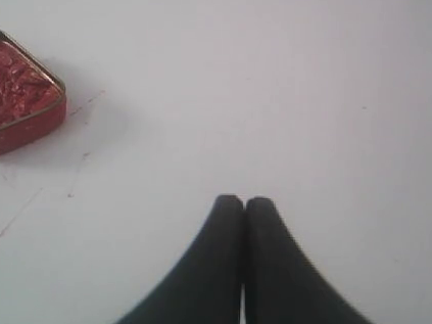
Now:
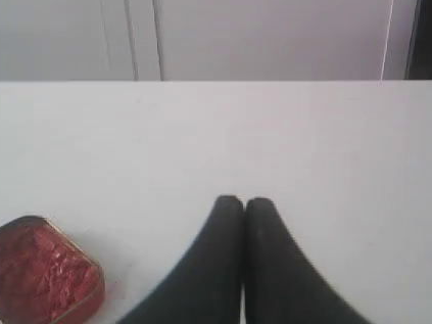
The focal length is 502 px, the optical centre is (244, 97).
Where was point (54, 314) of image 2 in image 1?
[5, 124]
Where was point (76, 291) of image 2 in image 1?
[32, 107]
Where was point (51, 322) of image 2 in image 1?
[0, 130]
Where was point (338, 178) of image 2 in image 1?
[335, 47]
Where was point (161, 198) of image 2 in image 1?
[139, 40]
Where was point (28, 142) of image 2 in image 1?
out of view
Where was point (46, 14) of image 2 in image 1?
out of view
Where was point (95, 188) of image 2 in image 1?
[65, 21]
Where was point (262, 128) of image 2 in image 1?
out of view
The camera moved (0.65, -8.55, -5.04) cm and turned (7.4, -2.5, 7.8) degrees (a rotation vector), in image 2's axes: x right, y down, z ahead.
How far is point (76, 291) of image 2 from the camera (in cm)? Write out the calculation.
In image 1: (32, 107)
Lens distortion: small
Corrected for the turn = (32, 107) rotated by (-7.4, 2.5, -7.8) degrees = (62, 199)
Disparity in y = 199 - 291 = -92 px
Pixels from centre = 199 - 97 = 102 px
Depth = (focal length · move down - pixels from centre · move ahead) / disparity = (502 · (-8.55) - 102 · (-5.04)) / (-92) = (-4292.1 - (-514.08)) / (-92) = -3778.02 / (-92) = 41.1 cm
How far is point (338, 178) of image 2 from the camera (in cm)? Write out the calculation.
In image 1: (335, 47)
Lens distortion: small
Corrected for the turn = (335, 47) rotated by (-7.4, 2.5, -7.8) degrees = (354, 98)
Disparity in y = 98 - 178 = -80 px
Pixels from centre = 98 - 97 = 1 px
Depth = (focal length · move down - pixels from centre · move ahead) / disparity = (502 · (-8.55) - 1 · (-5.04)) / (-80) = (-4292.1 - (-5.04)) / (-80) = -4287.06 / (-80) = 53.6 cm
